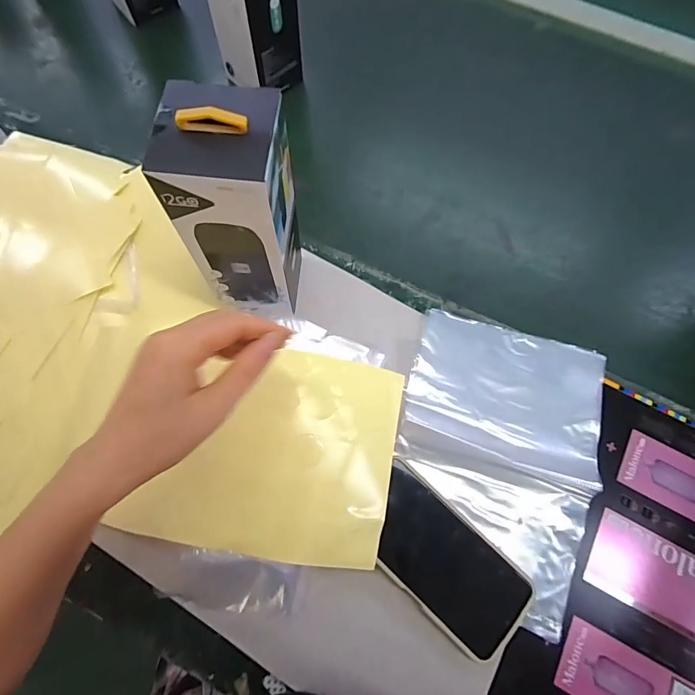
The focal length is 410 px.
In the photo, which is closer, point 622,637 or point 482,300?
point 622,637

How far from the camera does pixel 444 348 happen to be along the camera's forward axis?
1.379ft

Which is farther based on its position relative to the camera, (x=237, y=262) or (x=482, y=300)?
(x=482, y=300)

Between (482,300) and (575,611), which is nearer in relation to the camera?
(575,611)

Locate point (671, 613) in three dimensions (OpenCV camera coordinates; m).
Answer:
(0.298, 0.244, 0.373)

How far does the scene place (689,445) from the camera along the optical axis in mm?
393

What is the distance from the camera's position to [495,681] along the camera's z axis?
32.6cm

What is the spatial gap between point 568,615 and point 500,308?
0.302 meters

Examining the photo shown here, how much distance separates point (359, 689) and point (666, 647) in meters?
0.262

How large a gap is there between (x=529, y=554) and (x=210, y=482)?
285 mm

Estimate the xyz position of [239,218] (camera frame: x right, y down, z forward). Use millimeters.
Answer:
(-73, -87, 275)

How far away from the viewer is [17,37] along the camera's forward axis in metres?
0.746

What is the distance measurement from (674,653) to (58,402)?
1.929 feet

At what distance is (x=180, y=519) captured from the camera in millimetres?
321

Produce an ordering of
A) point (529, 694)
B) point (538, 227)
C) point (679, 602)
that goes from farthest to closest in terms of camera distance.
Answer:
point (538, 227) → point (679, 602) → point (529, 694)

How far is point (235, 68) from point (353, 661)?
2.172 ft

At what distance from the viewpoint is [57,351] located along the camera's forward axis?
398 mm

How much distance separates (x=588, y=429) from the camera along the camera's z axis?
0.395m

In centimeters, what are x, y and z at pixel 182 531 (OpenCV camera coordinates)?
(-13.0, 14.5, 32.0)

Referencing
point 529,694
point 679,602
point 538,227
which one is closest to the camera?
point 529,694

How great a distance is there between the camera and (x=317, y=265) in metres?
0.443

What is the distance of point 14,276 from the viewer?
0.442 metres

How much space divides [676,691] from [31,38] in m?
1.291
